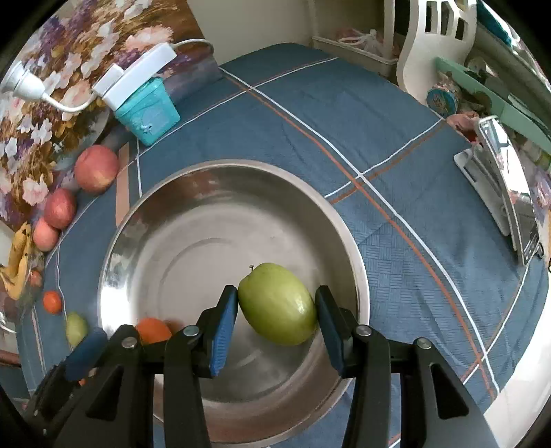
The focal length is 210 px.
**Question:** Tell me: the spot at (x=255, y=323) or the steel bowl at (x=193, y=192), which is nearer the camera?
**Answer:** The spot at (x=255, y=323).

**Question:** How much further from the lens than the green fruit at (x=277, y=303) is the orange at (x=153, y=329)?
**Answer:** ~3.3 centimetres.

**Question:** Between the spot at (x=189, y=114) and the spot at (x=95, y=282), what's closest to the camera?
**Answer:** The spot at (x=95, y=282).

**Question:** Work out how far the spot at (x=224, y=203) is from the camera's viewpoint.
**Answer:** ~18.1 centimetres.

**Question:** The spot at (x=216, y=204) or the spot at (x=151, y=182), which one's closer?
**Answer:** The spot at (x=216, y=204).

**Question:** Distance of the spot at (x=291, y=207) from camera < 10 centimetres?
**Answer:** No.

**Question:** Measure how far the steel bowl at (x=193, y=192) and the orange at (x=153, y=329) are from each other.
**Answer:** ~12.3 centimetres.

